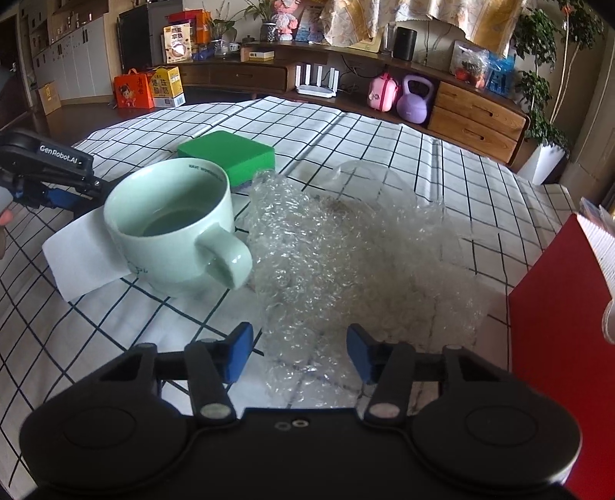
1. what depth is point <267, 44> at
about 51.6 inches
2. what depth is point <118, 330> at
about 6.9 inches
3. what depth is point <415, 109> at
about 49.5 inches
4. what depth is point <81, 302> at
about 7.3 inches
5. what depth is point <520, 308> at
about 7.5 inches
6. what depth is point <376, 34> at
about 47.3 inches
